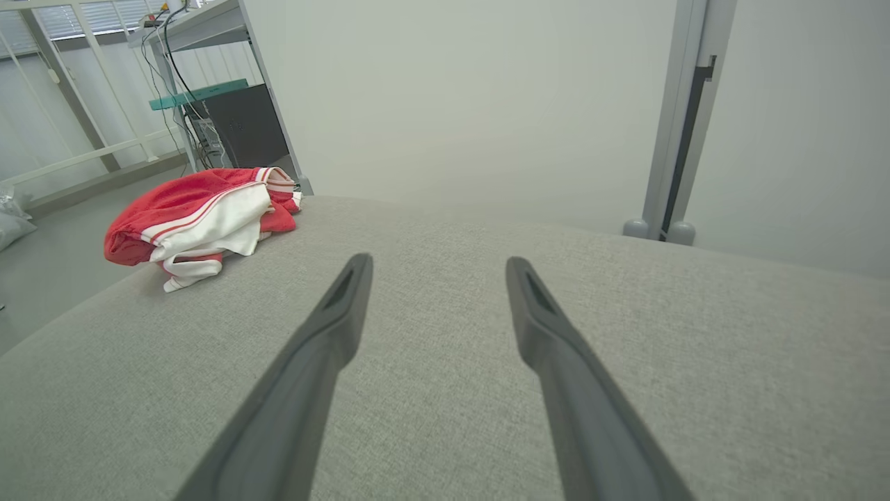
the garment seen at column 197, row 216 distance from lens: 15.2 in
